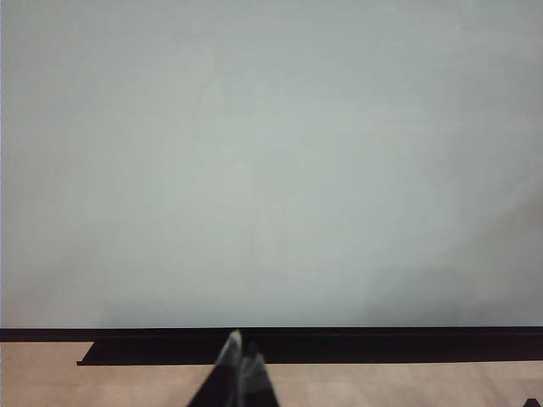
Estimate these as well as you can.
What is the projected distance from the fingertips to the whiteboard at (272,170) along the approach direction? Give it in centimetres. The whiteboard at (272,170) lies ahead of the gripper tips, along the gripper axis, by 25.0 cm.
Does the direction the gripper faces take it within 3 cm of the whiteboard at (272,170)? No.
